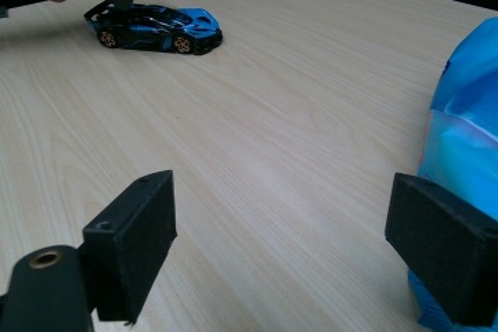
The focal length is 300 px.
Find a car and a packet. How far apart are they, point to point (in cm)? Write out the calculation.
Car: pixel (155, 26), depth ≈ 32.4 cm
Packet: pixel (491, 139), depth ≈ 14.3 cm
Offset across the image ≈ 25.8 cm
Depth offset = 32.4 - 14.3 = 18.1 cm
Straight-line distance = √(offset across the image² + depth offset²) = √(25.8² + 18.1²) = 31.5 cm
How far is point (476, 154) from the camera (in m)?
0.138
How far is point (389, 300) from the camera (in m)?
0.146
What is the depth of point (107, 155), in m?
0.221
